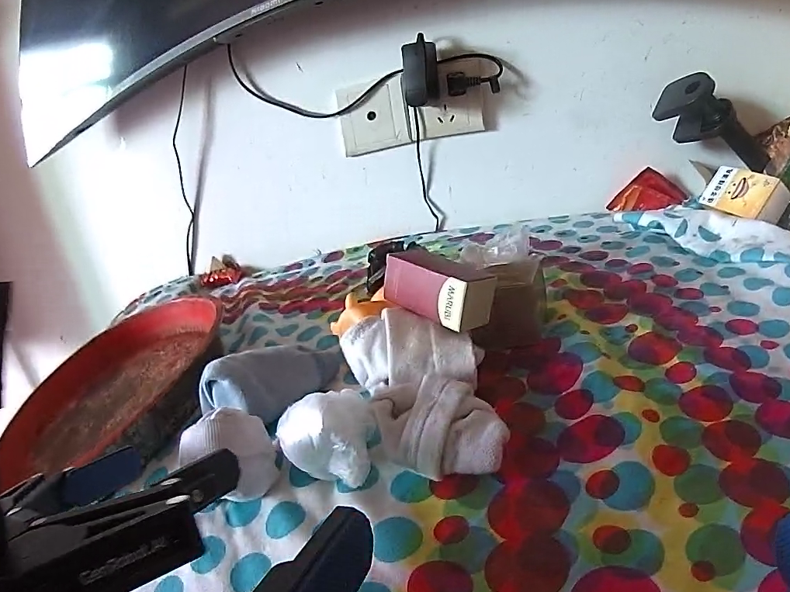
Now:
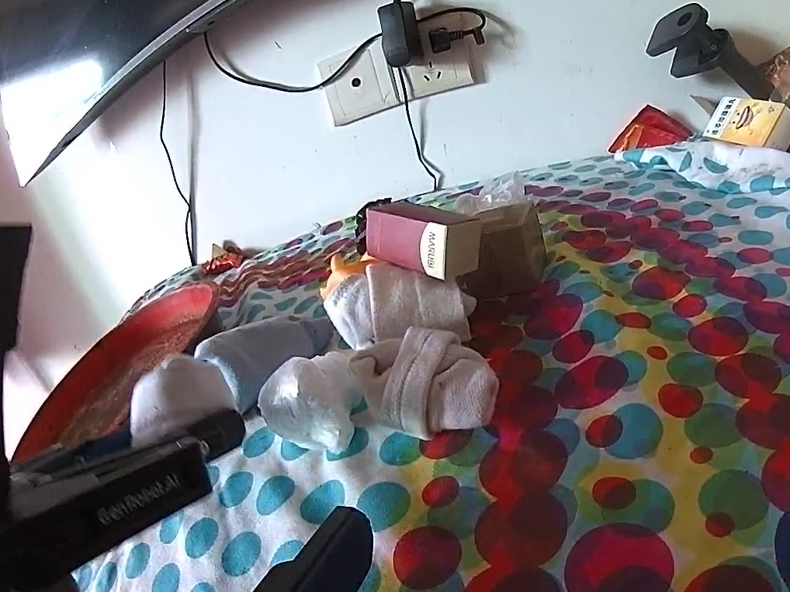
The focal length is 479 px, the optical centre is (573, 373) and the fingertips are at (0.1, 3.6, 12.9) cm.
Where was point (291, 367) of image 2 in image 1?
[313, 402]
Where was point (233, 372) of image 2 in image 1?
[243, 395]
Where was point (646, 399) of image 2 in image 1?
[640, 457]
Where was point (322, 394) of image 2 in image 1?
[343, 431]
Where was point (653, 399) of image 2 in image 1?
[646, 458]
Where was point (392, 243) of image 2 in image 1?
[410, 290]
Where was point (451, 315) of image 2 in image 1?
[463, 365]
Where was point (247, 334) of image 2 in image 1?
[259, 360]
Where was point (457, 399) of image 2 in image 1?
[471, 447]
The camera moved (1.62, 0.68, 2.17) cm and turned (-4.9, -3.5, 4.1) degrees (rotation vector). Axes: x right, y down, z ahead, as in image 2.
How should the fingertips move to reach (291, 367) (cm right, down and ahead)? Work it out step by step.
Match in image 1: (313, 402)
Lens distortion: too large to triangulate
Depth by eye ≈ 17.6 cm
Right of the camera ≈ -11.8 cm
Down from the camera ≈ -0.3 cm
Offset = (right, down, depth) − fingertips = (-11.8, -0.3, 17.6) − (0.1, 3.6, 12.9) = (-11.9, -3.9, 4.7) cm
Would the fingertips close on that exact spot? no
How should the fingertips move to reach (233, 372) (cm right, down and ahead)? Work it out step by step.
Match in image 1: (243, 395)
Lens distortion: too large to triangulate
Depth by eye ≈ 22.8 cm
Right of the camera ≈ -19.9 cm
Down from the camera ≈ 0.0 cm
Offset = (right, down, depth) − fingertips = (-19.9, 0.0, 22.8) − (0.1, 3.6, 12.9) = (-20.0, -3.6, 9.9) cm
Would the fingertips close on that exact spot? no
